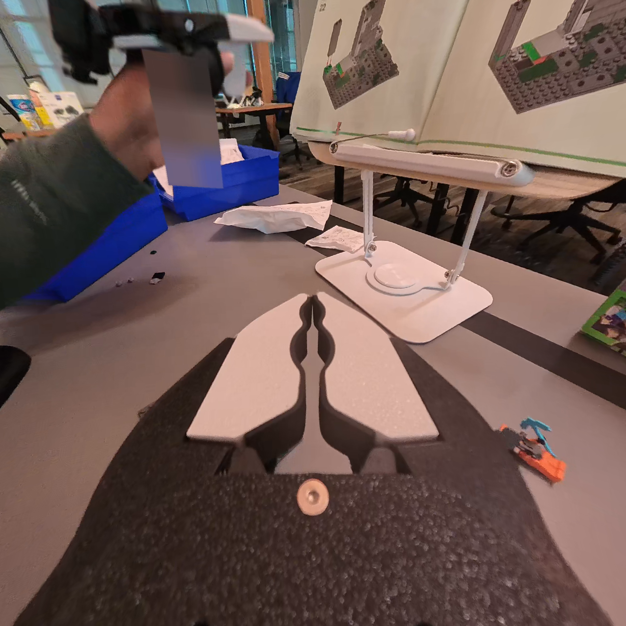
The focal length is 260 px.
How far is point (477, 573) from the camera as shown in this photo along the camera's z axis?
1.61 inches

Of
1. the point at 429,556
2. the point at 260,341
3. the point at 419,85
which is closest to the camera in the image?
the point at 429,556

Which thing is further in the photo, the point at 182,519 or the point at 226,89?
the point at 226,89

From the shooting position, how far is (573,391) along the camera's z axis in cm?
24.9

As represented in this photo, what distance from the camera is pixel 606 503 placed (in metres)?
0.18

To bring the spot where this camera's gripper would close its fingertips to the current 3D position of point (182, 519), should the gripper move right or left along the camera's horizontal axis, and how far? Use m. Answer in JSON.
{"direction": "left", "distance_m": 0.023}

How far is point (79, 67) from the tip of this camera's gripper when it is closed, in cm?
29.1

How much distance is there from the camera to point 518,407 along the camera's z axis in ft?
0.79

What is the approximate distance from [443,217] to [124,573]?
2664 millimetres

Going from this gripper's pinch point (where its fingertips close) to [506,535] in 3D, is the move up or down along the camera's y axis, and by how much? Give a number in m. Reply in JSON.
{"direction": "down", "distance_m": 0.049}

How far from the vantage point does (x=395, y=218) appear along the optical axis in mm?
2337

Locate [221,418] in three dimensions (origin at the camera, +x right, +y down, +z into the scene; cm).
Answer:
(-2.4, 2.7, 6.8)

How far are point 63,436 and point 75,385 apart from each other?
6.0cm

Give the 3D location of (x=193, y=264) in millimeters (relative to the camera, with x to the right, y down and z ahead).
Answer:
(-210, -85, 463)

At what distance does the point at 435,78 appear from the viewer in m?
0.25

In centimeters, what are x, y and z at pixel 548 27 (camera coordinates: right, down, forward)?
(17.3, -21.0, 19.3)

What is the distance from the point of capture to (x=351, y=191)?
9.805 feet

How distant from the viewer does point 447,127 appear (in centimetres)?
24.2

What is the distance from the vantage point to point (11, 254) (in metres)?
0.25

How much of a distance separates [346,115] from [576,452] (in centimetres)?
39.8

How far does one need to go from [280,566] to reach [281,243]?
50.2 cm

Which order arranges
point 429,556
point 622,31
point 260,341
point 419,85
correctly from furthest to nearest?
1. point 419,85
2. point 622,31
3. point 260,341
4. point 429,556

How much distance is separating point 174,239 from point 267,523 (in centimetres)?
60.1

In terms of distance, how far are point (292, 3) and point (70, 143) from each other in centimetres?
647.9

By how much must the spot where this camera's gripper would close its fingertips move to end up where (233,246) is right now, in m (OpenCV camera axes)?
(-0.155, -0.120, 0.365)

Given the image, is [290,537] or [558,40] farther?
[558,40]

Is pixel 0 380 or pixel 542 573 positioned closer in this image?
pixel 542 573
